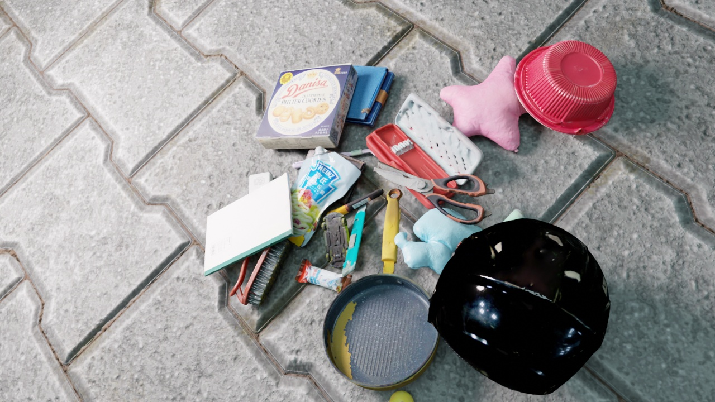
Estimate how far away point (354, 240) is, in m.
0.933
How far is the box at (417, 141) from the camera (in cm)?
96.9
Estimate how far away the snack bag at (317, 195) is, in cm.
99.6
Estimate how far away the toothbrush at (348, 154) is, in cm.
104.3
